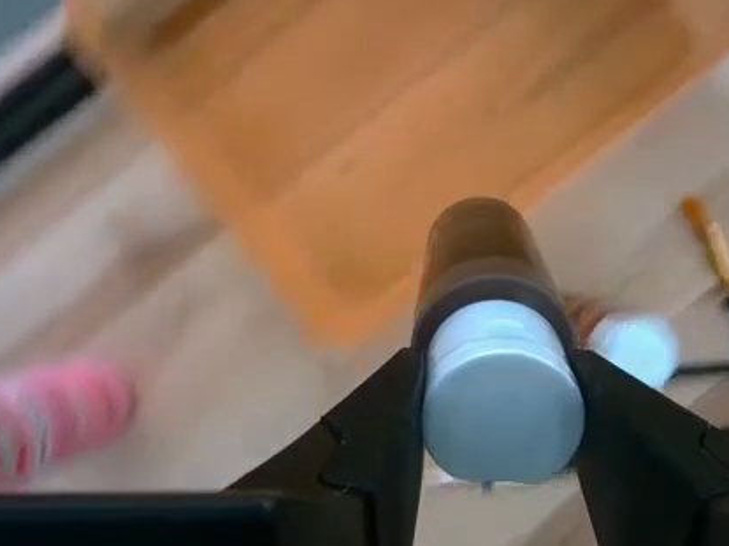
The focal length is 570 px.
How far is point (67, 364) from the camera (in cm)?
28.4
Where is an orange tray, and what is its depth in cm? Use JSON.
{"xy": [355, 95], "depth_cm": 29.1}
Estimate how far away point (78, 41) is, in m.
0.228
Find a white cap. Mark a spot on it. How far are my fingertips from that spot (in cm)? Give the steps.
Where the fingertips would meet: at (495, 387), depth ~ 11.0 cm
White cap: at (503, 402), depth ~ 8.5 cm
Ahead = object depth - fingertip depth = 8.5 - 11.0 = -2.5 cm
Right of the fingertips ~ -0.1 cm
Down from the fingertips ~ -0.2 cm
Straight-line distance = sqrt(ahead**2 + right**2 + down**2) = sqrt((-2.5)**2 + (-0.1)**2 + (-0.2)**2) = 2.5 cm
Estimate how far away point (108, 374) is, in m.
0.285
